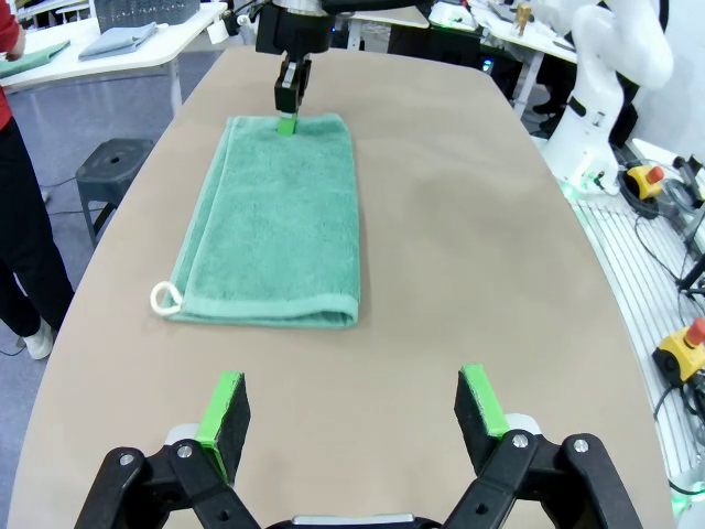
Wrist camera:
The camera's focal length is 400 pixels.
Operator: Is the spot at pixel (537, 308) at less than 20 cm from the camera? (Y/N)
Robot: N
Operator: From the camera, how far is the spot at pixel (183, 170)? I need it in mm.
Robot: 472 mm
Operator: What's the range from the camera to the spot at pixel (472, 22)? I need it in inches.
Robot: 61.2 in
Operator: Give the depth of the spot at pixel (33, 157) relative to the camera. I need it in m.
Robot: 1.838 m
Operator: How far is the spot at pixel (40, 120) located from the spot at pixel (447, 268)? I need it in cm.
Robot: 309.1 cm
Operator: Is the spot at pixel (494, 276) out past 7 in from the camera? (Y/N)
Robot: Y
